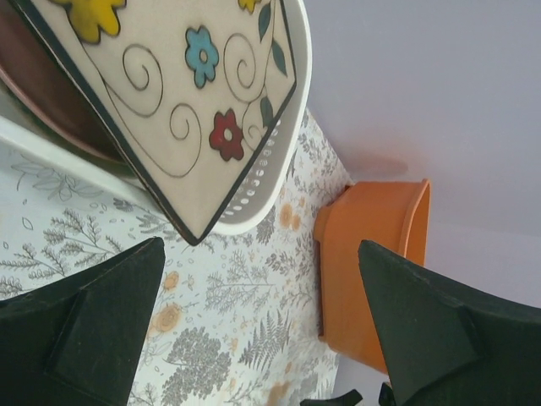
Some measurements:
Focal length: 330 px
Q1. Find the distance between the point at (15, 391) and the camera.
A1. 2.6 inches

Q2. depth from camera for the point at (355, 275)
A2. 23.2 inches

Q3. depth of the point at (453, 228)
A3. 35.4 inches

Q4. Let me know the depth of the point at (41, 70).
A4. 6.2 inches

Q5. How far away does the point at (109, 338) sit from the point where this was shot?
A5. 3.9 inches

